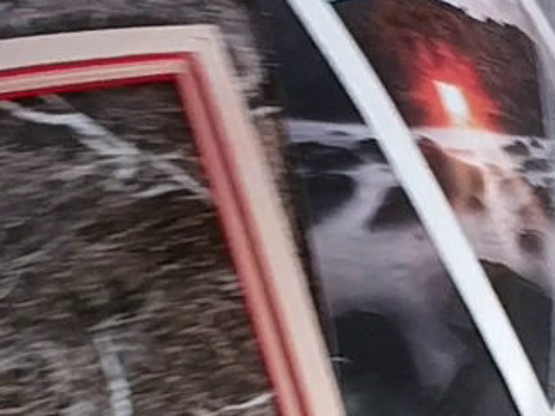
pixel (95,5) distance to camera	279 mm.
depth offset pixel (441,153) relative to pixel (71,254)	131 mm.
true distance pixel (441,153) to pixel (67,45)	236 mm.
